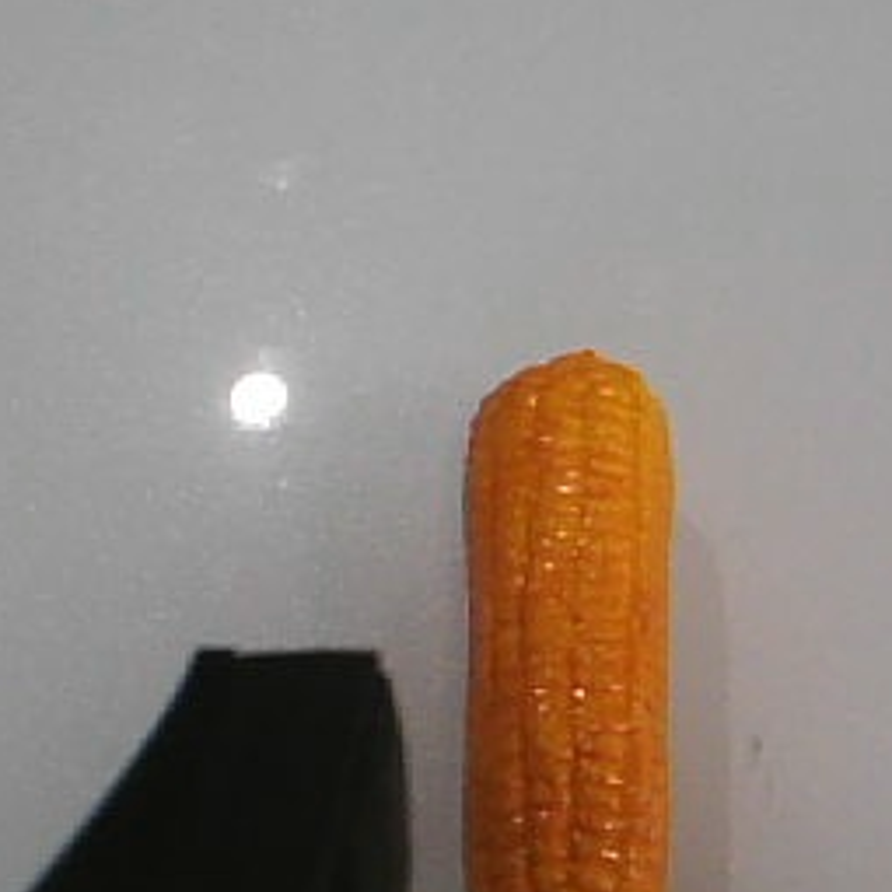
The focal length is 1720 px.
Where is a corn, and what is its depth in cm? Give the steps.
Pixel: (568, 480)
Edge pixels: (470, 704), (666, 704)
Span in the image = 666 − 470 = 196 px
Actual span ≈ 3.6 cm
Depth = focal length × actual span ÷ span in the image = 1720 × 3.6 ÷ 196 = 31.6 cm
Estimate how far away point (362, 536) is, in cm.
38.7
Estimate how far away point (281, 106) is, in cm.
45.4
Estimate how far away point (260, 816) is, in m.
0.095
